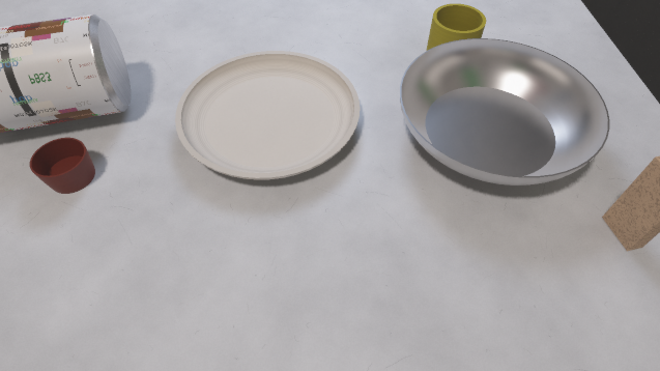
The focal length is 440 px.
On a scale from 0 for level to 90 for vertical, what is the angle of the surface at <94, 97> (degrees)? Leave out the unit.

89

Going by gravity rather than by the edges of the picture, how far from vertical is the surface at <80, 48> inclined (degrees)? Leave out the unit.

56

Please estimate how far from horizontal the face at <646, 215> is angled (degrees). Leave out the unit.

90

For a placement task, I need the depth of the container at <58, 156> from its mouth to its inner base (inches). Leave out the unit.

0.7

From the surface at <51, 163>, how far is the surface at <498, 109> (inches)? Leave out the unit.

13.6

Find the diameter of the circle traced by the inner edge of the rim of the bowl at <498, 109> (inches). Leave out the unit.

5.7

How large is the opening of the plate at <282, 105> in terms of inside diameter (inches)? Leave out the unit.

5.3

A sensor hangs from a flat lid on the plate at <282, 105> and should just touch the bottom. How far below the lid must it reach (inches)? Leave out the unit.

0.5

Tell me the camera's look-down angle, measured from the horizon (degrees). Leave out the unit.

53

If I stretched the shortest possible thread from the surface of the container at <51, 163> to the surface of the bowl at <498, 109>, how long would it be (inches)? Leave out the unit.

8.9

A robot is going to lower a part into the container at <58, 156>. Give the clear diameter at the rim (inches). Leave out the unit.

1.4

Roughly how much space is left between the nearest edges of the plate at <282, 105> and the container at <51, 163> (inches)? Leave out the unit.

2.5

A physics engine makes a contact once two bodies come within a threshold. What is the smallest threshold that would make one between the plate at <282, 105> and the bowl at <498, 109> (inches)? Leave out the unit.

1.3

